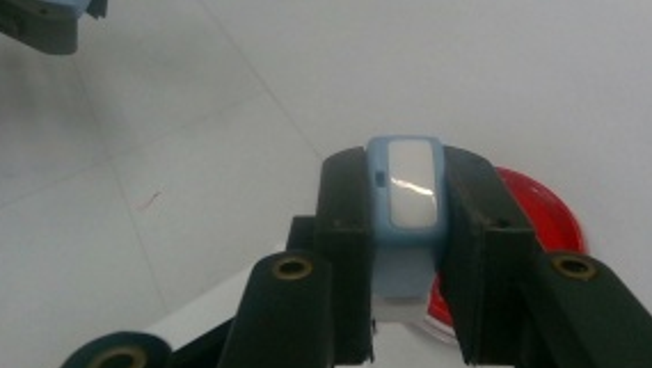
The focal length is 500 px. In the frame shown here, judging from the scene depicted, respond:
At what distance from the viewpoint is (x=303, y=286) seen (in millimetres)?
63

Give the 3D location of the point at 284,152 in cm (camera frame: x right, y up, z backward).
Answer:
(-2.0, 1.6, -25.5)

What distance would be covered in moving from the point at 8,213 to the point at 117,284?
7.9 cm

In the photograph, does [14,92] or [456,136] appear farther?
[14,92]

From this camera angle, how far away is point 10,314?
0.713ft

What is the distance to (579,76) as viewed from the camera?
0.862ft

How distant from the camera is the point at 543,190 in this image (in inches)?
7.96

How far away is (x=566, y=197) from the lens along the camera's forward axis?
0.710 ft

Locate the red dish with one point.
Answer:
[543,220]

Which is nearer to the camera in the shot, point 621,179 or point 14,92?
point 621,179

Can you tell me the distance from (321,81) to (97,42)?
162mm

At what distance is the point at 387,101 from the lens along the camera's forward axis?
0.269 meters

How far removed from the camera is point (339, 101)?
273mm

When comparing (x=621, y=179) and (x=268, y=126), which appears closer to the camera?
(x=621, y=179)

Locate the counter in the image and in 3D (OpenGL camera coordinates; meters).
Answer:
(618, 49), at (0.170, 0.078, -0.273)

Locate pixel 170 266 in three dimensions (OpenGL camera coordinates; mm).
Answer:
(-67, -35, -222)

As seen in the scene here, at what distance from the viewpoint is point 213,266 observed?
0.718 feet

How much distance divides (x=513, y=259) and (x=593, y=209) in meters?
0.169

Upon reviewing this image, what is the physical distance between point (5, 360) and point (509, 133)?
0.786 feet
